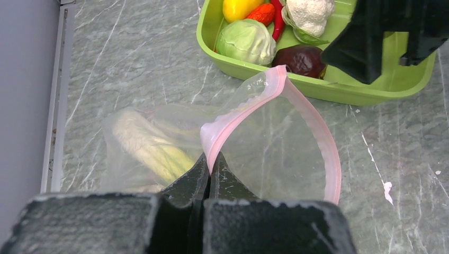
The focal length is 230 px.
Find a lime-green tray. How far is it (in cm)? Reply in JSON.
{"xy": [401, 81], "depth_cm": 35.7}
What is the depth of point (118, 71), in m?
0.45
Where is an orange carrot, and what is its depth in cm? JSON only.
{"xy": [262, 14], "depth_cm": 42.5}
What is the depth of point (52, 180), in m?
0.39
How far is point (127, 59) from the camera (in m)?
0.46
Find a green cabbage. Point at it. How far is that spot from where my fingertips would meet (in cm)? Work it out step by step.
Where the fingertips would meet: pixel (214, 155), depth: about 14.9 cm
Green cabbage: pixel (245, 41), depth: about 34.1 cm
Ahead = object depth - fingertip depth = 34.1 - 14.9 = 19.2 cm
Right of the fingertips: about 3.8 cm
Down from the fingertips: about -14.8 cm
Straight-line distance = sqrt(ahead^2 + right^2 + down^2) = sqrt(19.2^2 + 3.8^2 + (-14.8)^2) = 24.5 cm
